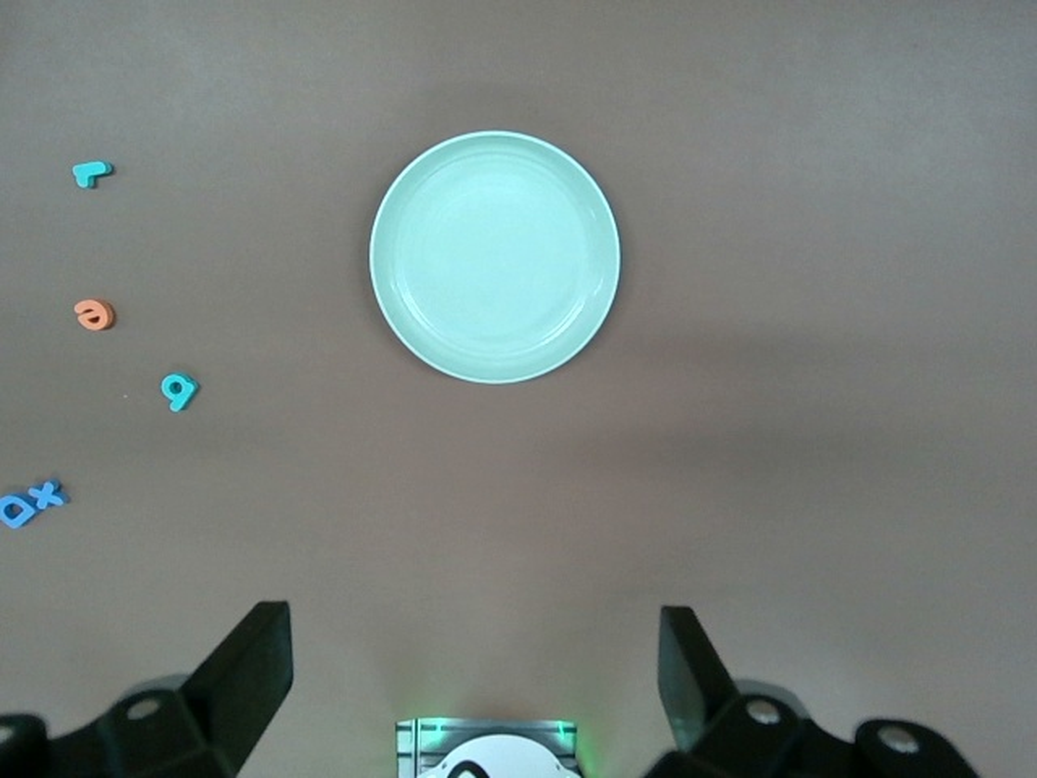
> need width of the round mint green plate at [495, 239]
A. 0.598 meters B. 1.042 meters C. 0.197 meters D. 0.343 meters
C
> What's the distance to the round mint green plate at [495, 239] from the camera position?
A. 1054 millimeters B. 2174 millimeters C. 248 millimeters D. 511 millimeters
D
